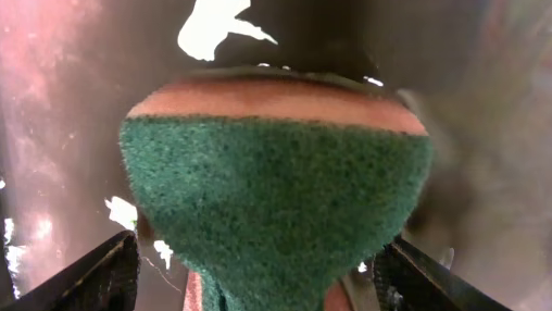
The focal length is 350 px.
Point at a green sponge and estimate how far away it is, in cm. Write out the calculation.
Position in the image: (276, 198)
Edges: (147, 217), (406, 217)
Apparent size = 406 - 147 = 259 px
Physical size ≈ 4.8 cm
Distance = focal length × physical size / apparent size = 350 × 4.8 / 259 = 6.5 cm
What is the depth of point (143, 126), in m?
0.062
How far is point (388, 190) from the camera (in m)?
0.061
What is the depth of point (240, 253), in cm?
6.4
